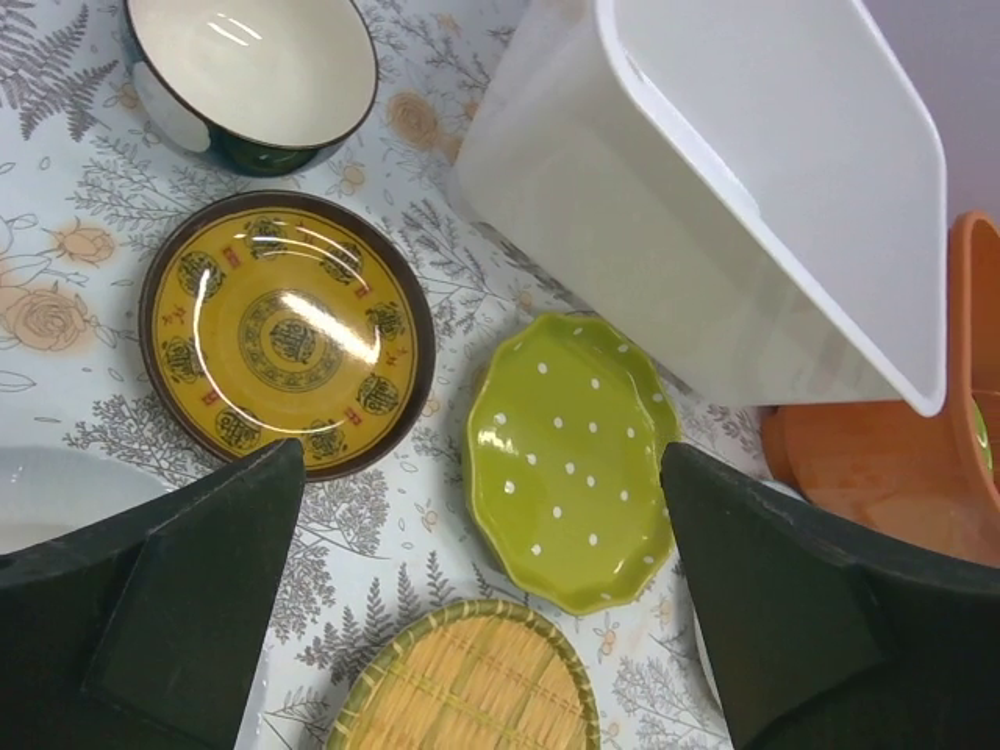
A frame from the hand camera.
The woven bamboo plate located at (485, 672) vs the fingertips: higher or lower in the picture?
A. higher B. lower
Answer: B.
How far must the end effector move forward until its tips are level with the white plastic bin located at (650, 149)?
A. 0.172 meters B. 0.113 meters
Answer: A.
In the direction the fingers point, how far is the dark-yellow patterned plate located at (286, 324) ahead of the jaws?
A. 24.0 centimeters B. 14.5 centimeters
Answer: B.
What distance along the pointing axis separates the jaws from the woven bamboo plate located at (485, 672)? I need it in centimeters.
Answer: 1.1 centimeters
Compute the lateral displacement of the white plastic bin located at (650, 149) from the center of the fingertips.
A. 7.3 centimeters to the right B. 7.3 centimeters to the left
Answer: A.
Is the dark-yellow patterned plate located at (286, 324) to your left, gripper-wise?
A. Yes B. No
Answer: A.
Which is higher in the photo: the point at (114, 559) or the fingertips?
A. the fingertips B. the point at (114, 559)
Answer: A.
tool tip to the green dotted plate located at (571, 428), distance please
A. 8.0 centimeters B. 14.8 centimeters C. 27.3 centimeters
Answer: C.
